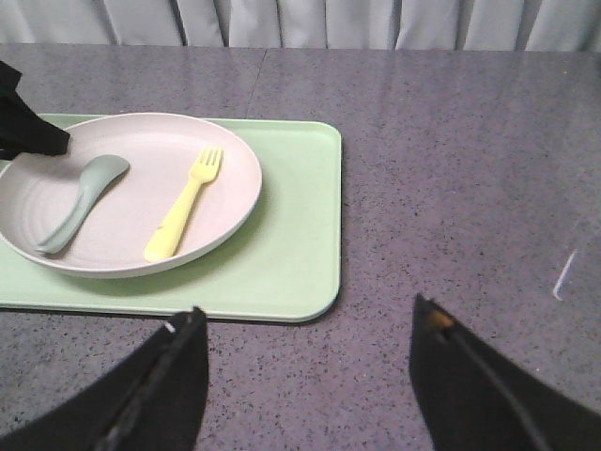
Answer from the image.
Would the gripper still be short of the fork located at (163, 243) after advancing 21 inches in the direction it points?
No
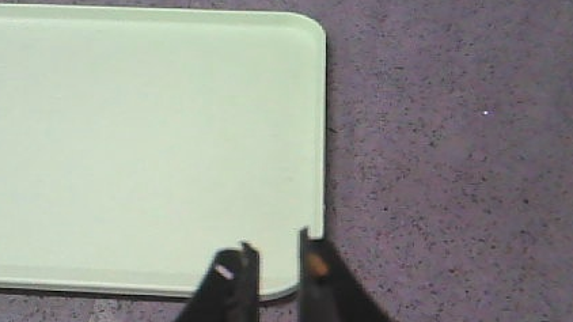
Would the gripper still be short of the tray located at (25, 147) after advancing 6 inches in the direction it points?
Yes
